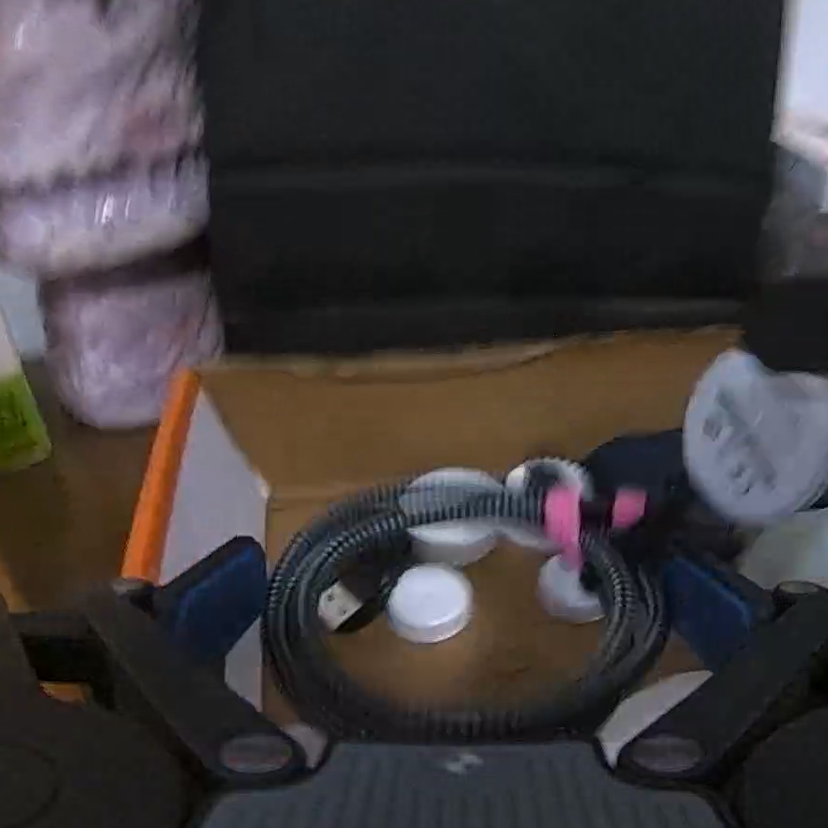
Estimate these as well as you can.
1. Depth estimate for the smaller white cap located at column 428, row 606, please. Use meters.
0.229 m.
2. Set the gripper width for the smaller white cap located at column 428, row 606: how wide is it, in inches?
1.1 in.
